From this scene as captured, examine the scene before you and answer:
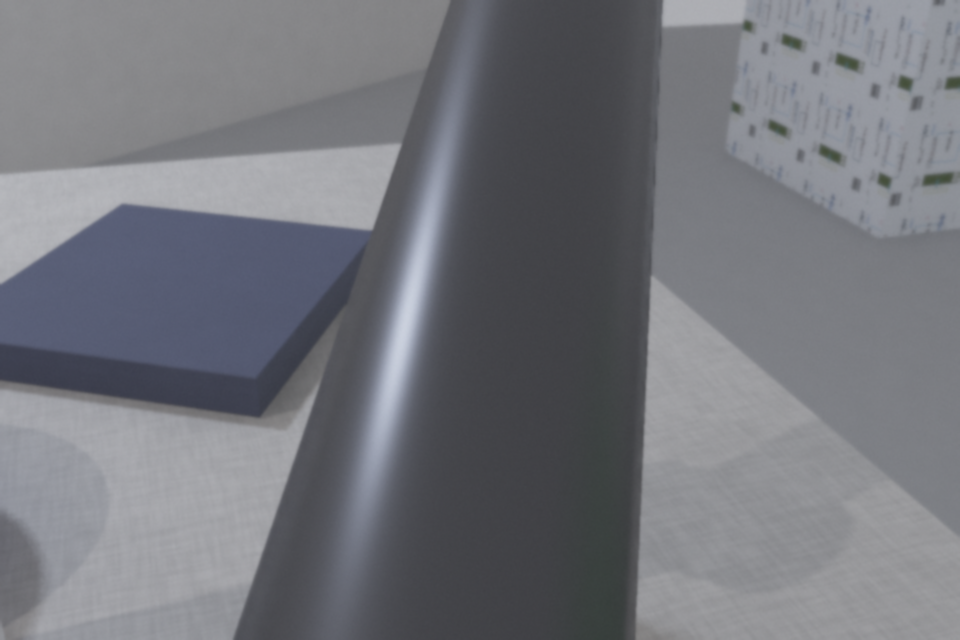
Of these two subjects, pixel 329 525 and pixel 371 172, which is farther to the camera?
pixel 371 172

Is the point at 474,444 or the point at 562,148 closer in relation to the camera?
the point at 474,444

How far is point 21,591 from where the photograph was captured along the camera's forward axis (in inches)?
17.54

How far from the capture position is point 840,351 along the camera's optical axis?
2.208 metres

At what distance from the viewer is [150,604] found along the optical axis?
0.441m

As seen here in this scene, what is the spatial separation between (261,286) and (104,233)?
0.150m

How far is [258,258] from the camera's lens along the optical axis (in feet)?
2.302

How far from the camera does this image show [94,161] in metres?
3.162

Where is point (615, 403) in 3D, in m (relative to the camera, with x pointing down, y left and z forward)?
(0.011, -0.018, 0.141)

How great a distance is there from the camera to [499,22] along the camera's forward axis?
0.196m

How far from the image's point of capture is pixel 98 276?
0.669 meters

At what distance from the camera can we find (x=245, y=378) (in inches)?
22.12

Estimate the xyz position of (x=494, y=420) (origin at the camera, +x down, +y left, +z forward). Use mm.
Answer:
(12, -2, 126)

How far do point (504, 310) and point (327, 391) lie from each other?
0.027 m

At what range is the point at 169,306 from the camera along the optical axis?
634 millimetres

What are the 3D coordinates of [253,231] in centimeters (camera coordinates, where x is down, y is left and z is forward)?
(-6.4, 16.3, 74.4)

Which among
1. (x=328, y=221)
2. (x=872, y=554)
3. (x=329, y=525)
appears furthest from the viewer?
(x=328, y=221)

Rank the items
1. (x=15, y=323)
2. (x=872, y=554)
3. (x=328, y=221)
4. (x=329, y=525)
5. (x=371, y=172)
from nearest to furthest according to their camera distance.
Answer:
(x=329, y=525) < (x=872, y=554) < (x=15, y=323) < (x=328, y=221) < (x=371, y=172)

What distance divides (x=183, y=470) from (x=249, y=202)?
38.6 centimetres

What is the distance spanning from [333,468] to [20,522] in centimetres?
41.9

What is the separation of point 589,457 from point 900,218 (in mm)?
2884

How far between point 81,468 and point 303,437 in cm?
43.0
